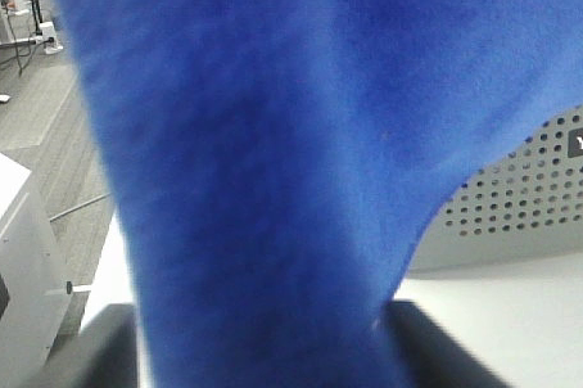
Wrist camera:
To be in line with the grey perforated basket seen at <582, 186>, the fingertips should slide 235 mm to the right.
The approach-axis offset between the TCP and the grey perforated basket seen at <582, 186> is 315 mm.
